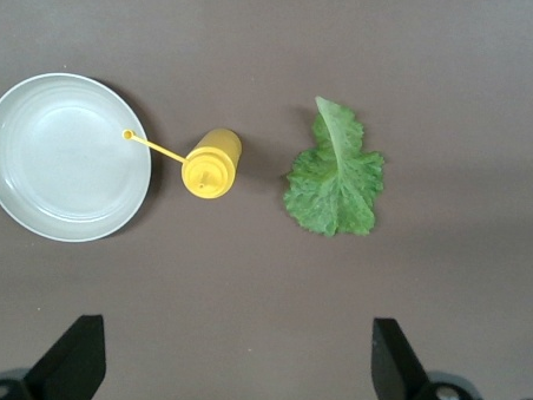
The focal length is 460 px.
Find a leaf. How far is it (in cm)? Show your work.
Pixel: (334, 178)
Edges: (319, 232), (359, 123)
Span in pixels = √((359 - 319)² + (232 - 123)²) = 116 px
Actual span ≈ 13.8 cm
Depth = focal length · actual span / span in pixels = 460 · 13.8 / 116 = 54.7 cm
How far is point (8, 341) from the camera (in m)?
0.596
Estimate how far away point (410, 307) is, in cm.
57.4
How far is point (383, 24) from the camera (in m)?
0.512
